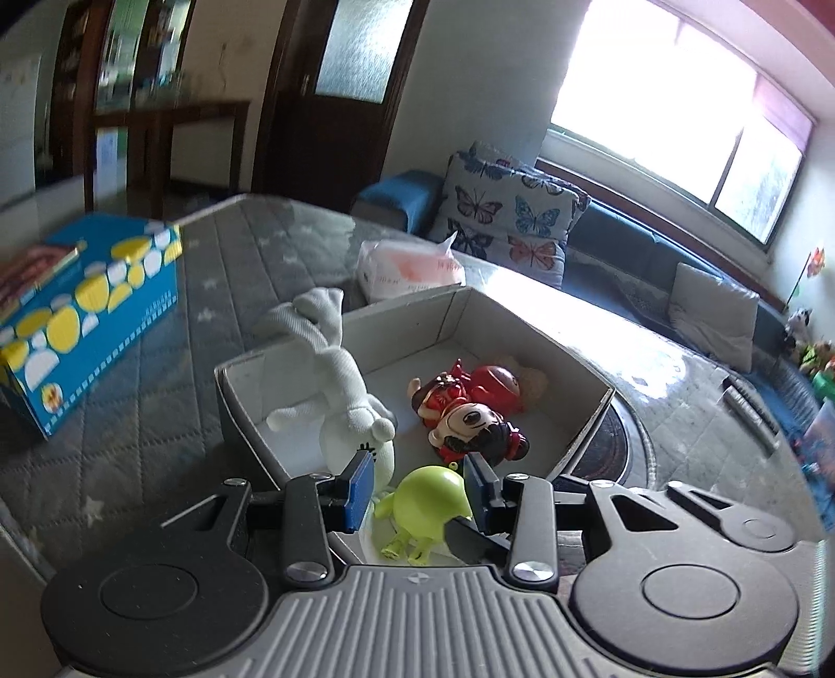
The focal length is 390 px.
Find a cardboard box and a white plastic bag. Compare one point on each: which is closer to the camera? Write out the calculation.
Cardboard box: pixel (126, 295), depth ≈ 25.7 cm
White plastic bag: pixel (392, 269), depth ≈ 42.1 cm
Depths: 25.7 < 42.1
Answer: cardboard box
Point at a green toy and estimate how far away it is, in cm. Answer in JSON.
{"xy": [430, 495], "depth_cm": 21.1}
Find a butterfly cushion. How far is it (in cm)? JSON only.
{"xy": [509, 217], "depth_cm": 154.2}
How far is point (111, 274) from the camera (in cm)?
23.2
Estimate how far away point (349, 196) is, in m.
2.201
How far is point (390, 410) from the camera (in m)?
0.320
